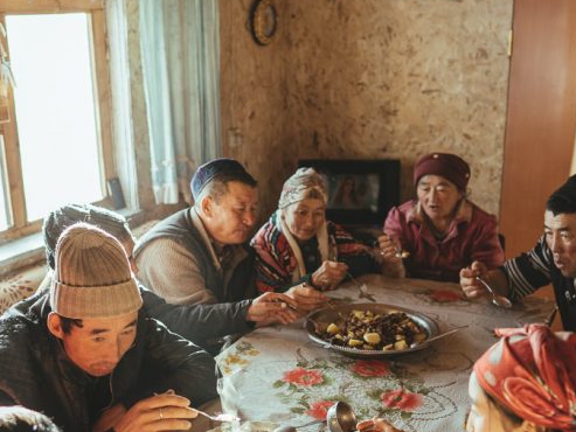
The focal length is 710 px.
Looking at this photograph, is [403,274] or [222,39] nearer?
[403,274]

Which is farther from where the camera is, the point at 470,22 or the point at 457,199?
the point at 470,22

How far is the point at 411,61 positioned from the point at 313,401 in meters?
3.41

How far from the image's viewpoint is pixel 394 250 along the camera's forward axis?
10.3 ft

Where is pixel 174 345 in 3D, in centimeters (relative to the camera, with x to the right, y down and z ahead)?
(-35, 39, 215)

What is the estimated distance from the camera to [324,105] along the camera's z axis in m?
5.27

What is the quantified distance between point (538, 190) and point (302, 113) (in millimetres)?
1788

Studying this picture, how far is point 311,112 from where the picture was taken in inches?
210

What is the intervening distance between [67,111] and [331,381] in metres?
2.41

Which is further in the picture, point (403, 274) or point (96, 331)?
point (403, 274)

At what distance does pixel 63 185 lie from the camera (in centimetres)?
384

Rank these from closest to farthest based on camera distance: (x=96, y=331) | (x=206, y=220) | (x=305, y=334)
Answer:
(x=96, y=331) → (x=305, y=334) → (x=206, y=220)

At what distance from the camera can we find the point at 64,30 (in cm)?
372

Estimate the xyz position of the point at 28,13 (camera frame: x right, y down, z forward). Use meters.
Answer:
(-1.23, -0.96, 3.37)

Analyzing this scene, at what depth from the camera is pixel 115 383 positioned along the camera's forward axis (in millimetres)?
2021

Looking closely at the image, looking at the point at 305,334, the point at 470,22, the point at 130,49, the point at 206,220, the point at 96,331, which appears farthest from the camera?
the point at 470,22

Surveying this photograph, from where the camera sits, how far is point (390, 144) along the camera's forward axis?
5087 mm

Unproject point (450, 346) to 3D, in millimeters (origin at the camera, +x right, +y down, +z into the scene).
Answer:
(531, 427, 2319)

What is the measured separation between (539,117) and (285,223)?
2.25 meters

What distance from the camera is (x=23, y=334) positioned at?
1806 millimetres

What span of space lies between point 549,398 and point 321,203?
6.06 ft

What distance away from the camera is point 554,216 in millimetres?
2440

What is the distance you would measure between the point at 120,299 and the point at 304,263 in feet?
4.77
